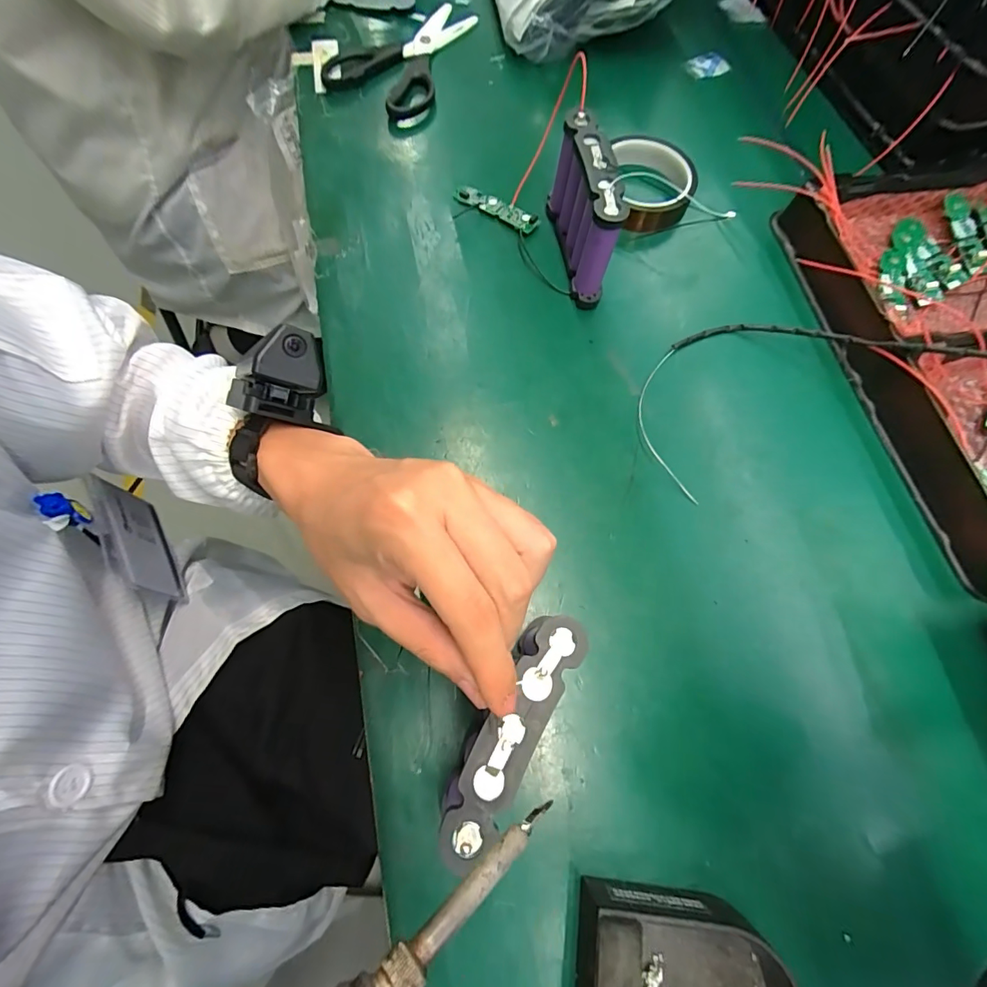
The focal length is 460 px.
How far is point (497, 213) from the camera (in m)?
0.401
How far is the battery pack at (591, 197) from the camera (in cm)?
35.6
